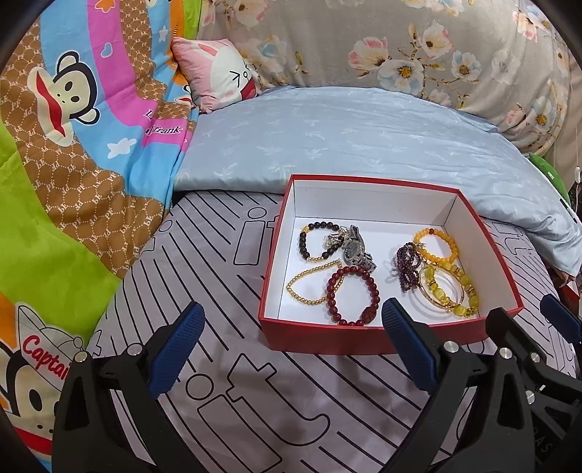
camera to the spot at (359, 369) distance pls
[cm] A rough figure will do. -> 16 cm.
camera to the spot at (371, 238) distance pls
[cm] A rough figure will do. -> 27 cm.
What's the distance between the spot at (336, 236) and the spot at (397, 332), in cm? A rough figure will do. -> 19 cm.
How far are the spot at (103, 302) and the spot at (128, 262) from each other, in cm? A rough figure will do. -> 9 cm.
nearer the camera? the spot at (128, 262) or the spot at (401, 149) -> The spot at (128, 262).
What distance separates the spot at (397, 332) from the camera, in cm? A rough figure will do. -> 9 cm.
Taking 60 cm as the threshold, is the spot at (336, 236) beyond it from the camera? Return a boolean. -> False
